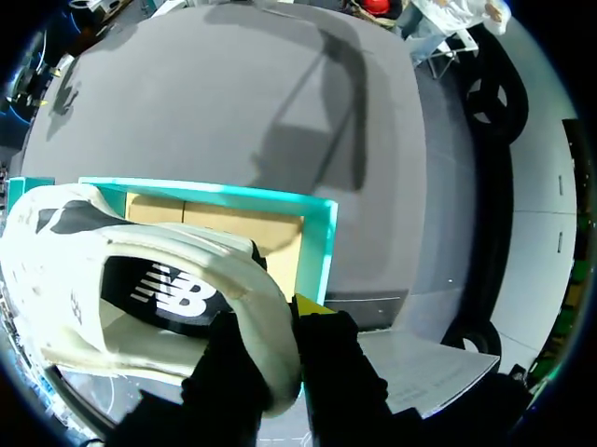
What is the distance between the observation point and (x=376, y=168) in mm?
357

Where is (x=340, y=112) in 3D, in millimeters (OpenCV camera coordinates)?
(101, -219, 343)

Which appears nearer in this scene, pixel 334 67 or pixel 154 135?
pixel 154 135

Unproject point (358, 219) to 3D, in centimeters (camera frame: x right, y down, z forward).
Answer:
(12.9, -0.5, 35.8)

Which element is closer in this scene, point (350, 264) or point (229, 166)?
point (229, 166)

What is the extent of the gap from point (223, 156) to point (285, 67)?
0.781 ft

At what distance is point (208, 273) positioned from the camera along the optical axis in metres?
0.075

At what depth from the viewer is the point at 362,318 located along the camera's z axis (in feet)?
1.221

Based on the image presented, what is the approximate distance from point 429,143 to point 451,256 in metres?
0.990

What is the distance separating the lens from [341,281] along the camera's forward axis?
361mm

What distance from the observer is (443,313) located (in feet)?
4.355

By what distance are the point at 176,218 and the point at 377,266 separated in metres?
0.395

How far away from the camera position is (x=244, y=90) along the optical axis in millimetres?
319

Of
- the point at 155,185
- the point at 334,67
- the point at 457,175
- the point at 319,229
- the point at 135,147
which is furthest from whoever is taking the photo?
the point at 457,175

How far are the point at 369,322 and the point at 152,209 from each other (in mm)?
506

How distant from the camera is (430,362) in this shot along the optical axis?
159mm

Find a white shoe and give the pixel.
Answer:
[141,270]

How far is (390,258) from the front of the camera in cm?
37.2
